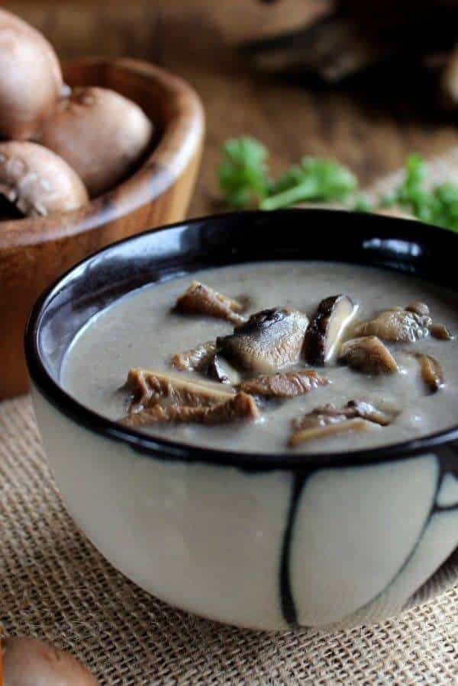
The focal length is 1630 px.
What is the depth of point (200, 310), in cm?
46.4
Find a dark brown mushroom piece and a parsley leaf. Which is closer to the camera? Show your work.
Dark brown mushroom piece: pixel (197, 414), depth ≈ 41.8 cm
Parsley leaf: pixel (243, 171), depth ≈ 67.6 cm
Depths: 41.8 < 67.6
Closer to the camera: dark brown mushroom piece
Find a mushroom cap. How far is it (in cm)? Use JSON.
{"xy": [98, 136], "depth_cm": 57.0}
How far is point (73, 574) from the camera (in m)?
0.46
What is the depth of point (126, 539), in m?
0.40
